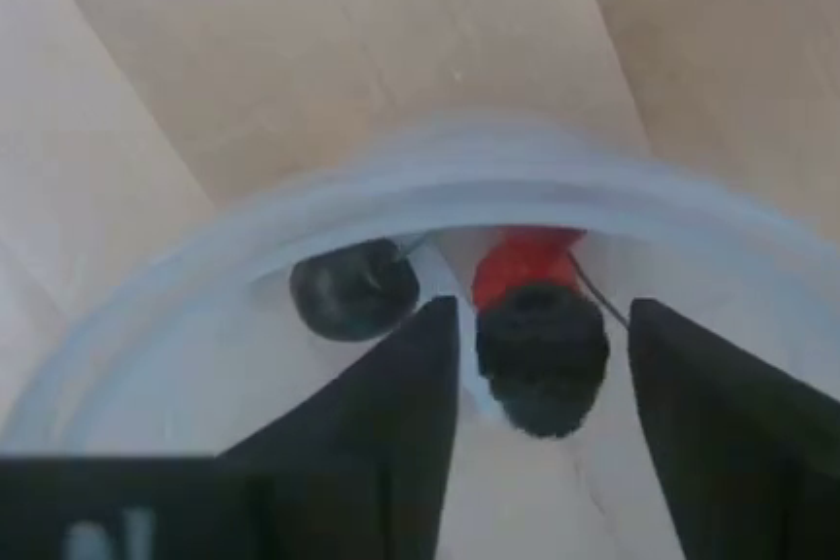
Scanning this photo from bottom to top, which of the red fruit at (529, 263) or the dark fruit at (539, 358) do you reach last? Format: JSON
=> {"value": "the red fruit"}
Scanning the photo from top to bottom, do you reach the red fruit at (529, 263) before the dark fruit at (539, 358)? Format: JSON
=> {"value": "yes"}
